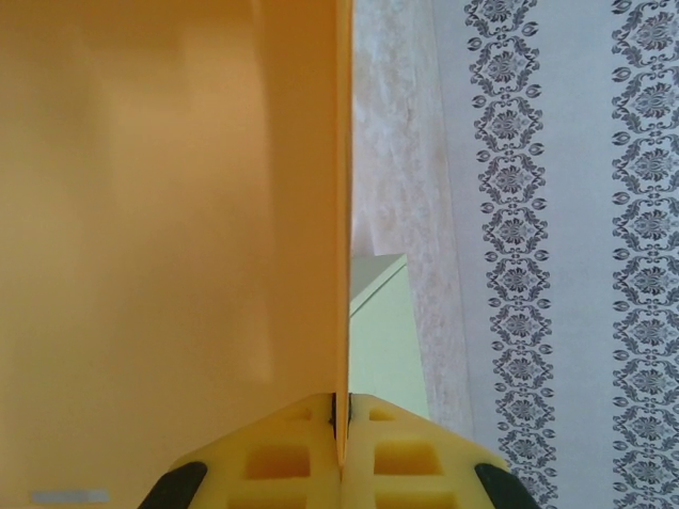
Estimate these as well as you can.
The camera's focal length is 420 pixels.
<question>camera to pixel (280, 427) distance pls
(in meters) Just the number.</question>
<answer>0.074</answer>
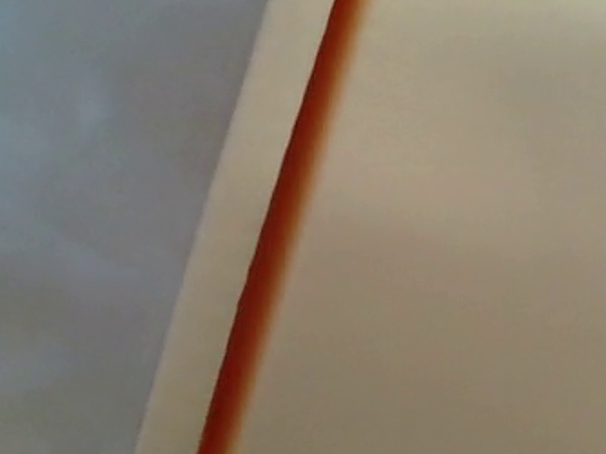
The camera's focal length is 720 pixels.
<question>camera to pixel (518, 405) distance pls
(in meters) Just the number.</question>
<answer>0.090</answer>
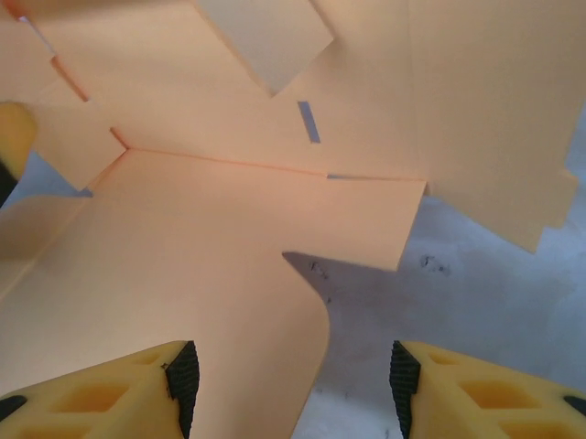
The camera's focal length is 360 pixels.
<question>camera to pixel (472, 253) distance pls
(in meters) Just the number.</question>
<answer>0.159</answer>
